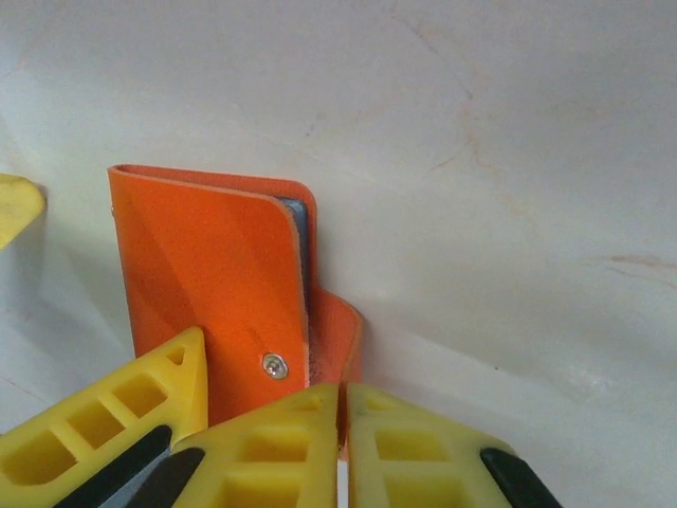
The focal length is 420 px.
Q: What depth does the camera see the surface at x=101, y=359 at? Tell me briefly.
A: Its depth is about 18.2cm.
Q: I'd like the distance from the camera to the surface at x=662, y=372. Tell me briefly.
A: Looks like 8.8cm.
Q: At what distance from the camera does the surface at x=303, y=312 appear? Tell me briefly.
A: Around 10.9cm.
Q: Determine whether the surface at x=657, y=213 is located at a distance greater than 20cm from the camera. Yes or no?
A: No
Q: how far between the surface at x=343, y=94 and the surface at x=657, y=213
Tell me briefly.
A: I'd say 7.1cm.
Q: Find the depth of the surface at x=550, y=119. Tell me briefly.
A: Its depth is about 8.3cm.
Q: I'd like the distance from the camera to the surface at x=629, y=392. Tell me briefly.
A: Roughly 9.2cm.
